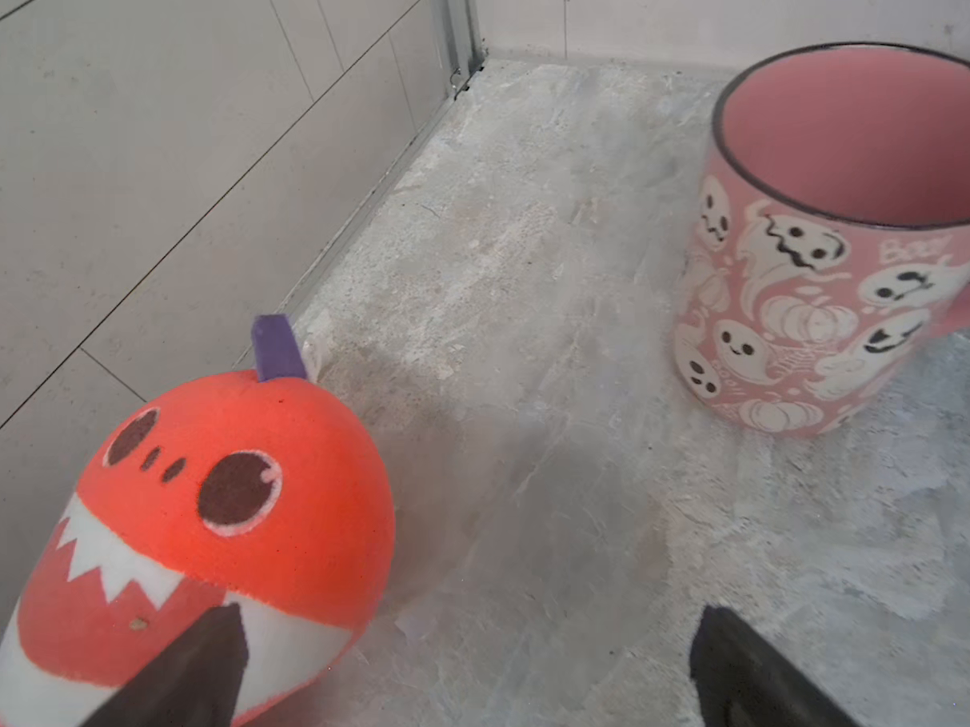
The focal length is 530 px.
> how much do we shift the wrist sideways to center the fingers on the orange shark plush seen at (224, 504)
(A) left by 3 inches
(B) right by 3 inches
(A) left by 3 inches
> Is the gripper going to be short of the orange shark plush seen at (224, 504) even after moving 1.1 inches in the direction it points?
(A) Yes
(B) No
(A) Yes
